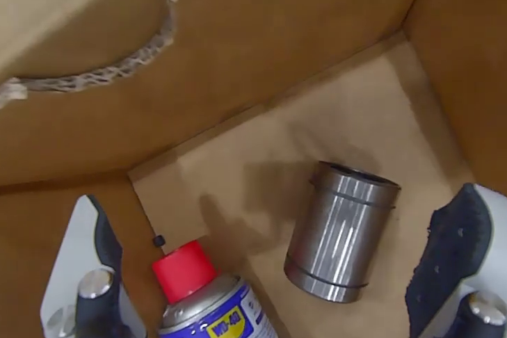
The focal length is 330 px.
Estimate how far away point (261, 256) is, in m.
0.238
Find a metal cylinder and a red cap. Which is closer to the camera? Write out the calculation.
Metal cylinder: at (343, 232), depth ≈ 17.4 cm
Red cap: at (184, 272), depth ≈ 20.6 cm
Compare the depths: 17.4 < 20.6
Closer: metal cylinder
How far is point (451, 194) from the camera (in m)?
0.205
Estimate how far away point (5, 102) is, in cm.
9.4
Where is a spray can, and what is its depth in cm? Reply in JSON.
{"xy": [218, 334], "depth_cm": 18.5}
